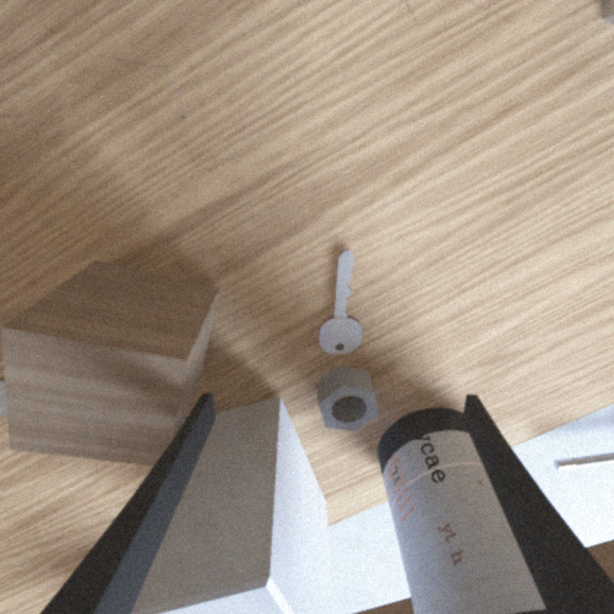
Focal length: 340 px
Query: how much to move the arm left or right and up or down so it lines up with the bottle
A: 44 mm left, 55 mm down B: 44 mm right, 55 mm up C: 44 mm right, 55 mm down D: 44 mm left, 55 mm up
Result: C
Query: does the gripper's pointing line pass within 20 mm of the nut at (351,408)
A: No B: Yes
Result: A
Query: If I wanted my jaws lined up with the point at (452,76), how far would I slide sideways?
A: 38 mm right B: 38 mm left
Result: A
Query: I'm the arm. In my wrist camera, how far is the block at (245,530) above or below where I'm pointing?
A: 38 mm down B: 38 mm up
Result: A
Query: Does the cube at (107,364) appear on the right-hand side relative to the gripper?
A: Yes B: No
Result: B
